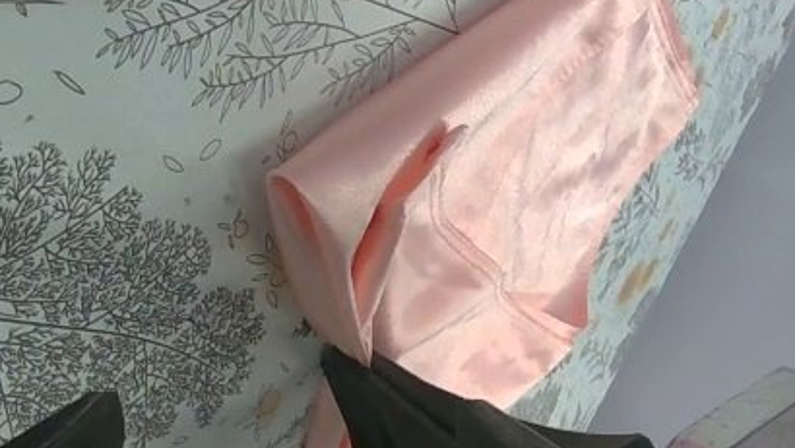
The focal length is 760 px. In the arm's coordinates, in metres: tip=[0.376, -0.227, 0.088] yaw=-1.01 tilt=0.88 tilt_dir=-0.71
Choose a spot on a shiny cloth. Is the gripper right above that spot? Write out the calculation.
Shiny cloth: pixel (445, 218)
Going straight down, the gripper lands at: (80, 286)
Offset right in the picture ≈ 0.152 m
Offset up in the picture ≈ -0.041 m, after correcting for the viewing angle (in raw pixels, the point is above the landing spot)
Picture right, in the arm's axes = (cos(yaw), sin(yaw)) = (cos(-1.01), sin(-1.01)) = (0.532, -0.847)
Picture up, in the arm's axes = (-sin(yaw), cos(yaw)) = (0.847, 0.532)
Move = offset right · picture right + offset up · picture up = 0.152 · (0.532, -0.847) + (-0.041) · (0.847, 0.532) = (0.046, -0.151) m
Target = tip + move = (0.376, -0.227) + (0.046, -0.151) = (0.422, -0.378) m
Length of the move = √(0.046² + (-0.151)²) = 0.158 m
Lined up (within 0.02 m)? 0.158 ≥ 0.02, so no
